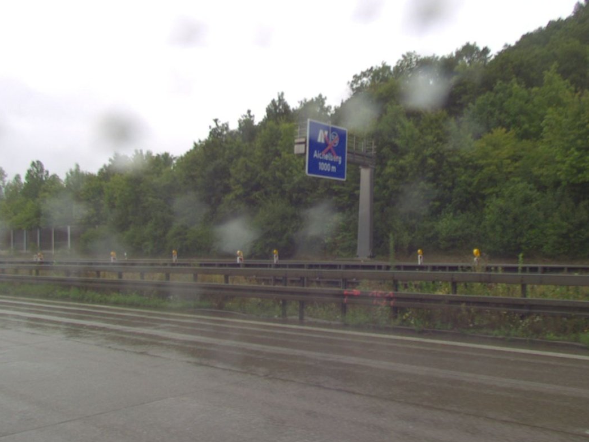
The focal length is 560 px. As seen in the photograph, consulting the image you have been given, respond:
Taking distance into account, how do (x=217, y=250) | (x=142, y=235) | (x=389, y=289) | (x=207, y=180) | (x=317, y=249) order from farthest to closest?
(x=142, y=235) → (x=207, y=180) → (x=217, y=250) → (x=317, y=249) → (x=389, y=289)

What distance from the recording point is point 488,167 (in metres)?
36.9

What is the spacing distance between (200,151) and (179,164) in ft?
10.1

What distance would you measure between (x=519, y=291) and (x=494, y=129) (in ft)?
99.5

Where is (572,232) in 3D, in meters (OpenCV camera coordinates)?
(15.74, 0.64, 32.20)

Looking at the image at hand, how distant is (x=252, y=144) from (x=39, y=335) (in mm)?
47569

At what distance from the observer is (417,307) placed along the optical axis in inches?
446

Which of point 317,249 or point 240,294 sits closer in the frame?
point 240,294

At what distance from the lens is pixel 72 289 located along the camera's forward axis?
19.9 metres

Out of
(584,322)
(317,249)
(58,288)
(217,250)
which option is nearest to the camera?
(584,322)

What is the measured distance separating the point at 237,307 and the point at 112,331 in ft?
13.5

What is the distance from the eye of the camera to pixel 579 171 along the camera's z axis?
34.5 m

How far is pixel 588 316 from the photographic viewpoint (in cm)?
941

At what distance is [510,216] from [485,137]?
689 centimetres

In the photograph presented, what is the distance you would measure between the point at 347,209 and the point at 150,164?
30909 millimetres

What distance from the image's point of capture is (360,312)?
11648mm

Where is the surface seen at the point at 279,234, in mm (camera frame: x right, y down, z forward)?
(-1214, 1087, 46320)

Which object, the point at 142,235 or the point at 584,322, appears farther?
the point at 142,235

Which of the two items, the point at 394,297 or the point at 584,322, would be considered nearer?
the point at 584,322

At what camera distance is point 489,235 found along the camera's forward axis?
37.1 meters

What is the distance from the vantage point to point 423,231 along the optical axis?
39367mm

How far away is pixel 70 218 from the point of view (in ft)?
230

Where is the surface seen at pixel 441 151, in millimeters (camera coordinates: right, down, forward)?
(10331, -4712, 40147)
